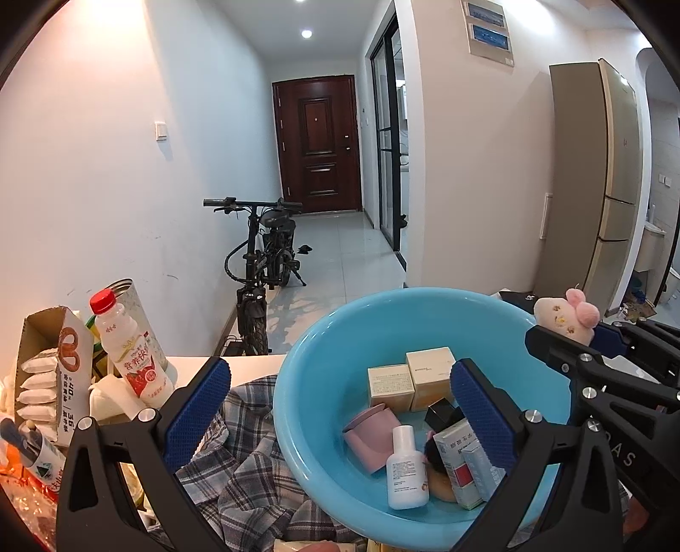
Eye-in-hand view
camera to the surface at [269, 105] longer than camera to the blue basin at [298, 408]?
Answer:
yes
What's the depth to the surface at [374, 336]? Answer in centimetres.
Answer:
31.9 cm
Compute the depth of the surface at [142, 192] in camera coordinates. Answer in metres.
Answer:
0.781 m
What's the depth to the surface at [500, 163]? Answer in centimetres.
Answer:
116.9 cm
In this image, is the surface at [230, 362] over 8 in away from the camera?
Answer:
yes
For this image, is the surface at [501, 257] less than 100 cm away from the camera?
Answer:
no
